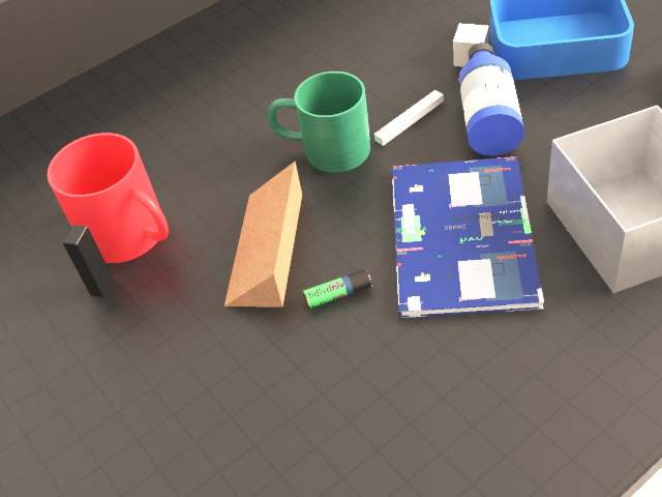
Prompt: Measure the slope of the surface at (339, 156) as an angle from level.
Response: 88 deg.

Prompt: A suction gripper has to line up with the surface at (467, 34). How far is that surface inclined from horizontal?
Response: 0 deg.

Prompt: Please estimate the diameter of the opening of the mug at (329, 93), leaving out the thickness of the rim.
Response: 7.1 centimetres.

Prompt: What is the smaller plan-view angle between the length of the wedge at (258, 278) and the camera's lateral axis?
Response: 84 deg.

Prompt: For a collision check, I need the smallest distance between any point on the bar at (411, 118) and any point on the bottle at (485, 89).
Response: 2.2 centimetres.

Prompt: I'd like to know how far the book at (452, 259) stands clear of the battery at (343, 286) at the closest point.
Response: 2.5 centimetres.

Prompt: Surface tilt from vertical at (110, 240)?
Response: 0 deg.

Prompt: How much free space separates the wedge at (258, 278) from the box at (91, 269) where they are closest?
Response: 12.3 centimetres.

